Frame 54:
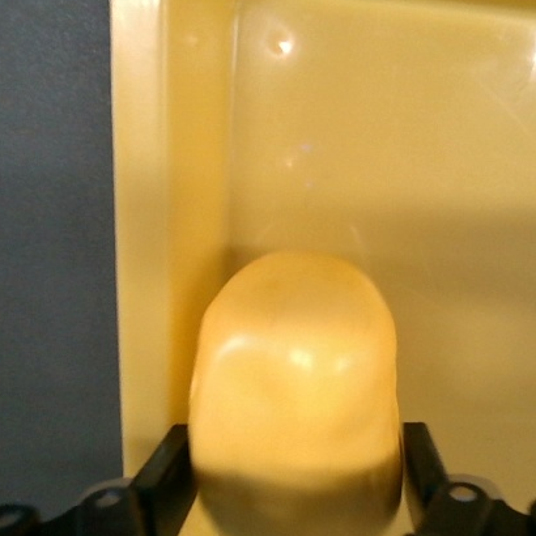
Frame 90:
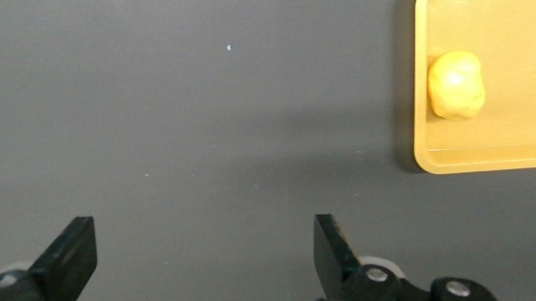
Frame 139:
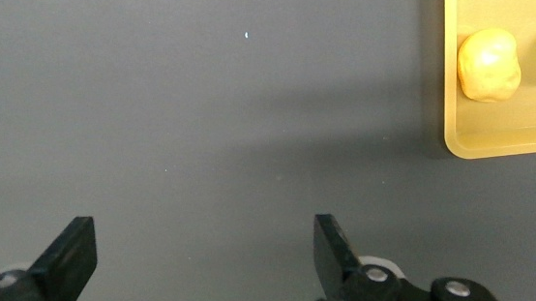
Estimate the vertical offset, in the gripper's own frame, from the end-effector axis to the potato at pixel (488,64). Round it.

3 inches up

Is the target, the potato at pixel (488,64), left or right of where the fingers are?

right

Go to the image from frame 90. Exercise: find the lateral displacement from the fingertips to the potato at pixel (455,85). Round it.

11 inches right

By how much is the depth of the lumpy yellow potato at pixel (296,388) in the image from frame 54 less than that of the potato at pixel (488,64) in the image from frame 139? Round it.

13 inches

